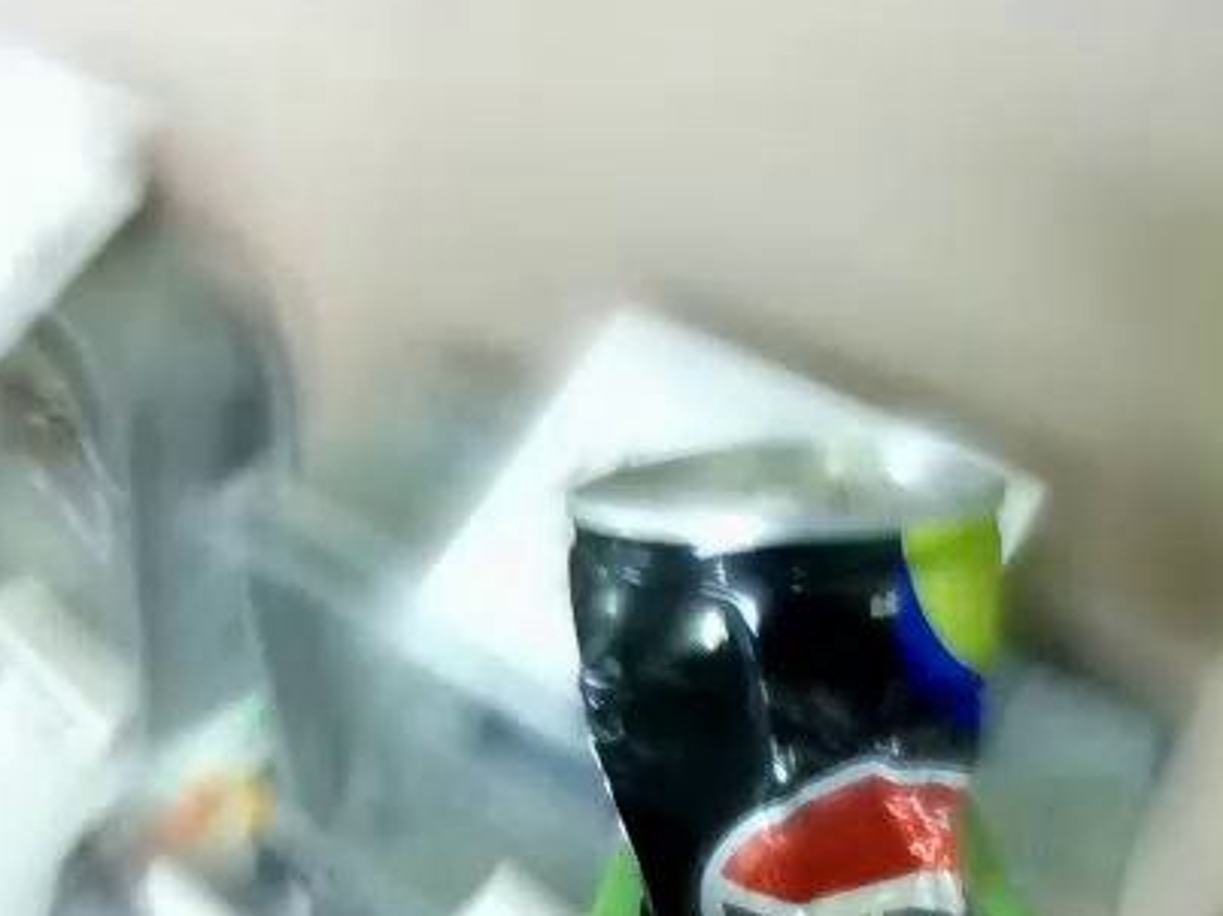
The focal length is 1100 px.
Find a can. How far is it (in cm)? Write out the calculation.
Pixel: (784, 602)
Edges: (623, 826), (963, 826)
Apparent size = 963 - 623 = 340 px
Physical size ≈ 3.7 cm
Distance from the camera = focal length * physical size / apparent size = 1100 * 3.7 / 340 = 12.0 cm
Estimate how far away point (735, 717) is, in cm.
11.4
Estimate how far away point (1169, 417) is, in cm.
25.0
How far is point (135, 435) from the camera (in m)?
0.312
